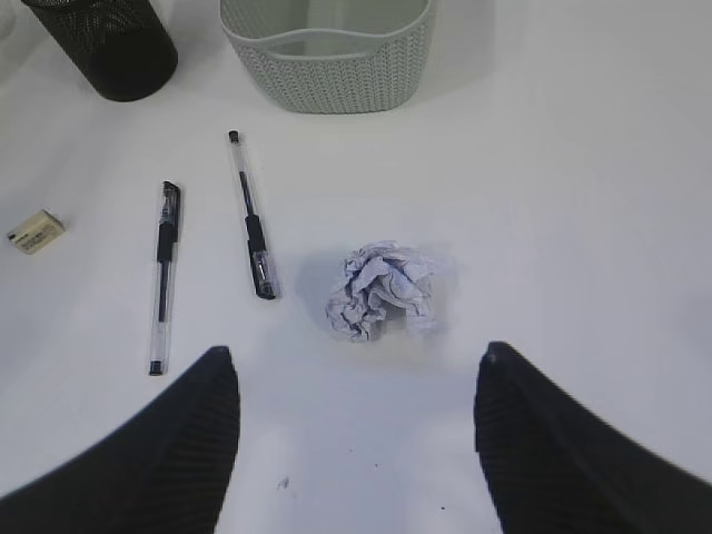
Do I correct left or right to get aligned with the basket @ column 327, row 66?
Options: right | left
left

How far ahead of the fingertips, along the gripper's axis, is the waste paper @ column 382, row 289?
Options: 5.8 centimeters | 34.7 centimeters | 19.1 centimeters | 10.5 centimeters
19.1 centimeters

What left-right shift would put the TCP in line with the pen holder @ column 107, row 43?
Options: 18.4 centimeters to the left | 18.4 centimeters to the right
18.4 centimeters to the left

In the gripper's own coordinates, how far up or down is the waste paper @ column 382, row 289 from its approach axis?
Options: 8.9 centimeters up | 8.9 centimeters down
8.9 centimeters down

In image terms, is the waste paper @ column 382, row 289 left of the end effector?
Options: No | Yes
No

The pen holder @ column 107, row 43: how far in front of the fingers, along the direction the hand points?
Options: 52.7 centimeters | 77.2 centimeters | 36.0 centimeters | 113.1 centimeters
36.0 centimeters

